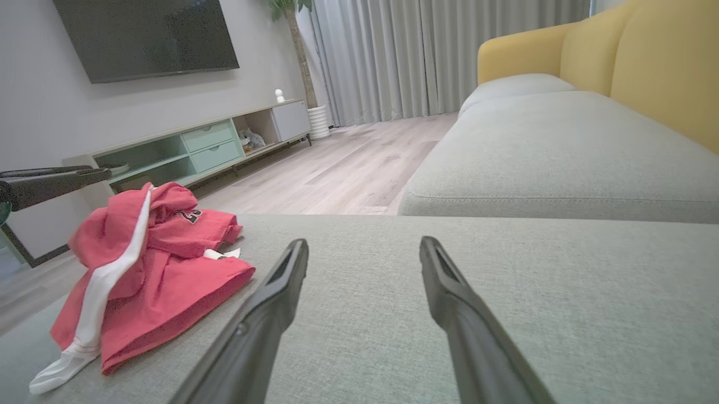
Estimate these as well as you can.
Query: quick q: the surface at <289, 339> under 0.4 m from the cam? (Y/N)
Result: Y.
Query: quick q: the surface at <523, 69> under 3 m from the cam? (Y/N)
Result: Y.
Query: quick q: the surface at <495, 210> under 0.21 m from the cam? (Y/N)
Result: N.
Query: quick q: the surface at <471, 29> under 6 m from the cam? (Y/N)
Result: Y.
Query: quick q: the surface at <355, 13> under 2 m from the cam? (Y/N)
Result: N.
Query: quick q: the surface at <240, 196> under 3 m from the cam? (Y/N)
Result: Y.
